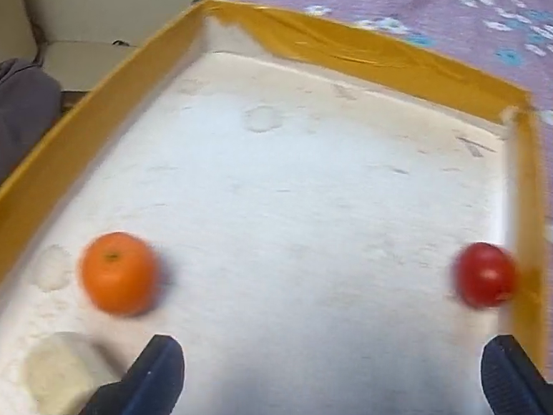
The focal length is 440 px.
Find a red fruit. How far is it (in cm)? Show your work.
Position in the image: (485, 275)
Opposite edges: (485, 242), (485, 309)
Size in pixels = 309 - 242 = 67 px
True size ≈ 3.0 cm
Distance = focal length × true size / size in pixels = 440 × 3.0 / 67 = 19.7 cm
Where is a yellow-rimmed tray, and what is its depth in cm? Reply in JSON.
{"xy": [224, 186], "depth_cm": 22.3}
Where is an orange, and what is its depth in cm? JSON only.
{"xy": [120, 273], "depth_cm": 15.8}
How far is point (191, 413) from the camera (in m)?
0.155
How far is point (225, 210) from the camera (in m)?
0.214
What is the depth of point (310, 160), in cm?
24.2
